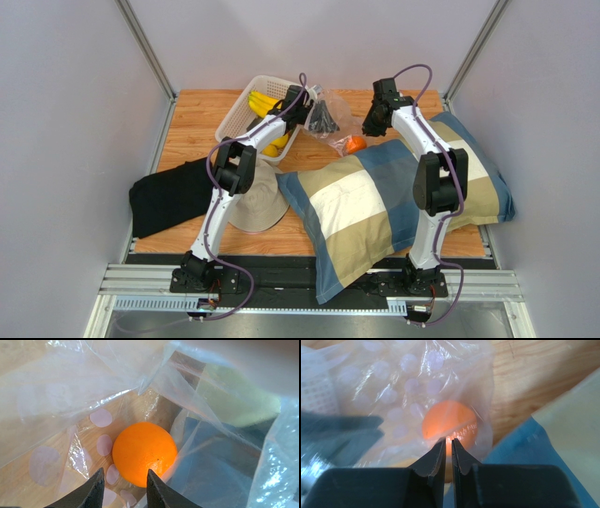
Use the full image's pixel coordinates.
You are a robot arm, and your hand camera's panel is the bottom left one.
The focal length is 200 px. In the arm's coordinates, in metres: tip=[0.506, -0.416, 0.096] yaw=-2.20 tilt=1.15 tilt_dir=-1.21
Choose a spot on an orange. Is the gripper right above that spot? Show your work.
Orange: at (145, 453)
Going straight down, the gripper lands at: (68, 465)
Error right in the picture ~ 0.063 m
Error up in the picture ~ 0.012 m
Picture right, in the arm's axes = (cos(yaw), sin(yaw)) = (cos(-2.20), sin(-2.20)) = (-0.589, -0.808)
Picture up, in the arm's axes = (-sin(yaw), cos(yaw)) = (0.808, -0.589)
Move = error right * picture right + error up * picture up = 0.063 * (-0.589, -0.808) + 0.012 * (0.808, -0.589) = (-0.027, -0.058) m
New position = tip + move = (0.506, -0.416) + (-0.027, -0.058) = (0.479, -0.474) m
Length of the move = sqrt((-0.027)**2 + (-0.058)**2) = 0.064 m
Lined up (within 0.02 m)? 0.064 >= 0.02, so no
